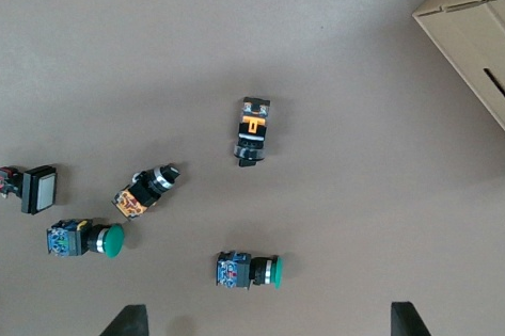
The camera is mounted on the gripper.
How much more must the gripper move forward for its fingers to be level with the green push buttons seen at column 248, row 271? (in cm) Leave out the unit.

32.4

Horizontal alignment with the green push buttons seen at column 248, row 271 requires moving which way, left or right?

left

